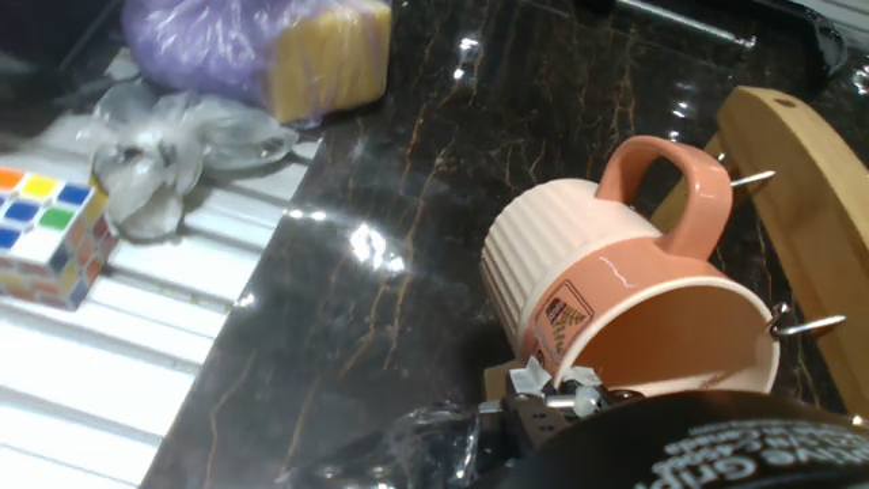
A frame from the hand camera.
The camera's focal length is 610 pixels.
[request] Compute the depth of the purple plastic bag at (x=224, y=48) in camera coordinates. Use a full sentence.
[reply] In this image, the depth of the purple plastic bag at (x=224, y=48) is roughly 40.0 cm.
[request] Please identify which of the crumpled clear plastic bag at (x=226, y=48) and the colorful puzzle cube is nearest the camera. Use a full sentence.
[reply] Of the crumpled clear plastic bag at (x=226, y=48) and the colorful puzzle cube, the one in front from the camera's view is the colorful puzzle cube.
